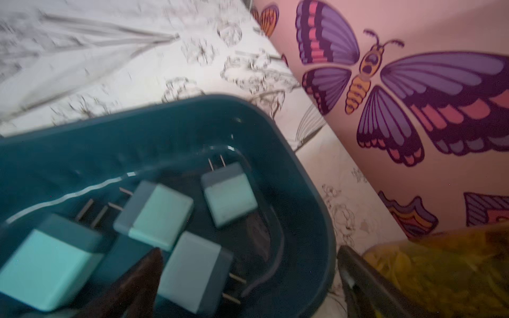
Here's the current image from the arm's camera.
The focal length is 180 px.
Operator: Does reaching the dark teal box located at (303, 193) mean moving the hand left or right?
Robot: From what I can see, right.
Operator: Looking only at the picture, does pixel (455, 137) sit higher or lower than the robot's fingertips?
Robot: Pixel (455, 137) is higher in the picture.
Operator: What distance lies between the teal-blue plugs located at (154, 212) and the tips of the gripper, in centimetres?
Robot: 9.4 cm away.
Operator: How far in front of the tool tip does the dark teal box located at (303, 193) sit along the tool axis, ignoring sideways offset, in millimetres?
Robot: That'd be 58 mm.
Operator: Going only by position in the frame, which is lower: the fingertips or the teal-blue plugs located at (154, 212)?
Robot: The fingertips are lower in the frame.
